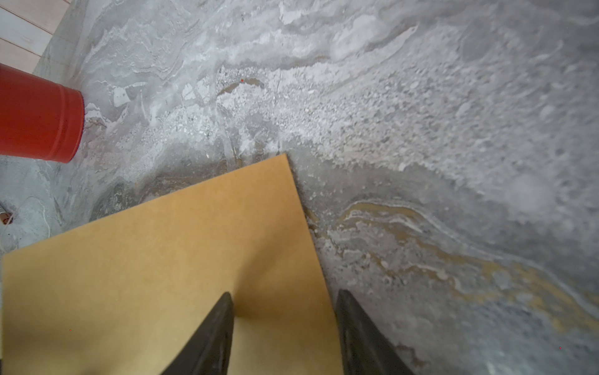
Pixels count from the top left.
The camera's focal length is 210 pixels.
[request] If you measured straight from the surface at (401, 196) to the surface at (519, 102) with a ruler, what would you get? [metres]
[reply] Measured point to point, the surface at (401, 196) and the surface at (519, 102) are 0.050 meters apart.
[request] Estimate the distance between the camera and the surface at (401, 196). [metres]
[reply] The z-distance from the camera to the surface at (401, 196) is 0.091 meters.
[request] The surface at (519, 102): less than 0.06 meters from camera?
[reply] no
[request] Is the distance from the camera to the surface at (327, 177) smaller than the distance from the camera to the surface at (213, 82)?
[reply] yes
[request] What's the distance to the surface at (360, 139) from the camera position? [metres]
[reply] The surface at (360, 139) sits 0.101 meters from the camera.
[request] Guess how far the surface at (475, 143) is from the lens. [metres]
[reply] Relative to the camera, the surface at (475, 143) sits at a depth of 0.080 meters.
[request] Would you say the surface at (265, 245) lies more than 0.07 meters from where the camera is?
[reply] yes
